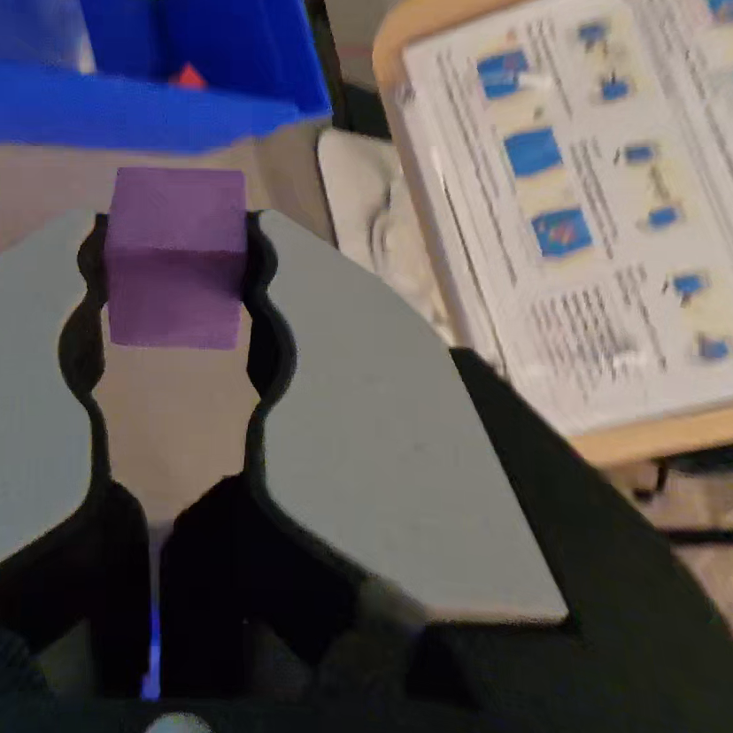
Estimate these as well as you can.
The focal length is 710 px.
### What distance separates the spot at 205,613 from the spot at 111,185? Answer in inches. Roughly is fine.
10

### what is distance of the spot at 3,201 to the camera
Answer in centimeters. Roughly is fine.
33

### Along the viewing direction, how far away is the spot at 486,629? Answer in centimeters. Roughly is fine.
7

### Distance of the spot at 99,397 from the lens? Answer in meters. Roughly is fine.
0.37

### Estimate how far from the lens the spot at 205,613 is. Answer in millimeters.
409

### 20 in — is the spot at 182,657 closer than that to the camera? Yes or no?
yes

